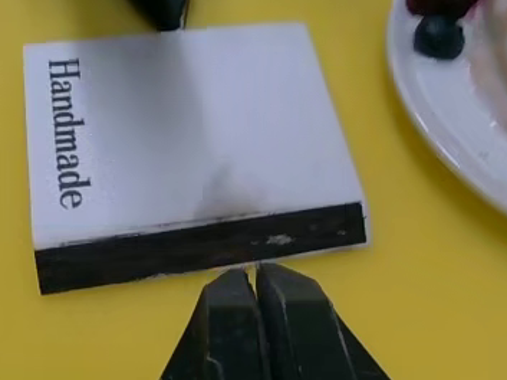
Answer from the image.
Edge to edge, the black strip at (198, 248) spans 0.4 inches.
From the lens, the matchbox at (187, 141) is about 5.8 inches away.
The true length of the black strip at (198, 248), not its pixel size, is 3.2 inches.
